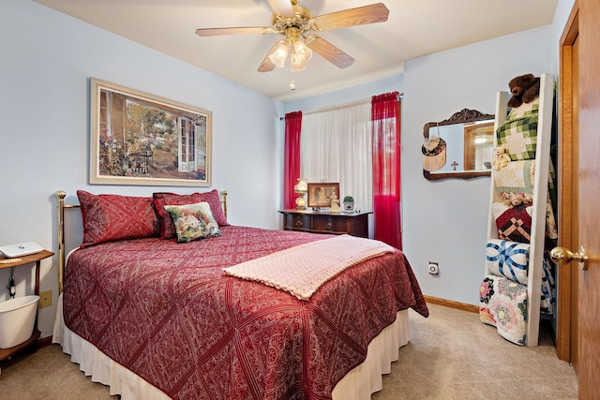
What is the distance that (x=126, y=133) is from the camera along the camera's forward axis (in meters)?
2.57

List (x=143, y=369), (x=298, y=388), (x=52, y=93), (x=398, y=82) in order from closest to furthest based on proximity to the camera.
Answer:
1. (x=298, y=388)
2. (x=143, y=369)
3. (x=52, y=93)
4. (x=398, y=82)

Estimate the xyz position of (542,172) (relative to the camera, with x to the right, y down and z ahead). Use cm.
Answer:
(176, -20, 206)

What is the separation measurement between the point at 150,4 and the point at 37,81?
1006 millimetres

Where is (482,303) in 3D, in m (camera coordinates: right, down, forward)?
(1.58, 0.90, 2.46)

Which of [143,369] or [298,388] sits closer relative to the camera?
[298,388]

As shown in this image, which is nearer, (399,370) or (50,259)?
(399,370)

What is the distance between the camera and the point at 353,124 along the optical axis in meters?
3.73

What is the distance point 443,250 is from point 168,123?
121 inches

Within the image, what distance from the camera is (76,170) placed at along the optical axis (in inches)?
90.0

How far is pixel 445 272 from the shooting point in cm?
285

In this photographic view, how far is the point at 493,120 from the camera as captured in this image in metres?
2.59

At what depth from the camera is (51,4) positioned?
6.86 feet

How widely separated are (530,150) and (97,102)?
351 cm

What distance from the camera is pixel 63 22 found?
2199 millimetres

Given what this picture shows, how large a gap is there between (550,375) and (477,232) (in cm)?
120

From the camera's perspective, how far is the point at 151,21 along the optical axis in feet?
7.57

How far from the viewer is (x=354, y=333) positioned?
1320 mm

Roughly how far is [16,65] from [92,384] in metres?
2.20

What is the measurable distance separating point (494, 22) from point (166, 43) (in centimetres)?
288

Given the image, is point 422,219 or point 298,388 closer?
point 298,388

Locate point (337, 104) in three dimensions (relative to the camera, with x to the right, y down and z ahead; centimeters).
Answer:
(52, -131, 388)

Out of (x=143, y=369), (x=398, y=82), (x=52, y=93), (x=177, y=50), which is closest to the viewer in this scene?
(x=143, y=369)
